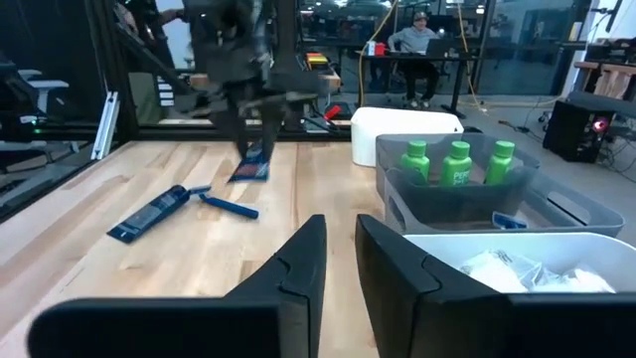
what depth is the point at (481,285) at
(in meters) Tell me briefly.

From the lens, the point at (481,285) is about 0.062 meters away.

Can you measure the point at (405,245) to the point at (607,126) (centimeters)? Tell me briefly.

The point at (405,245) and the point at (607,126) sit about 380.2 centimeters from each other.

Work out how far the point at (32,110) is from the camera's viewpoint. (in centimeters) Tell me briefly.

The range from the camera to the point at (32,110) is 72.4 centimeters.

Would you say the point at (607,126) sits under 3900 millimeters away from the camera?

yep

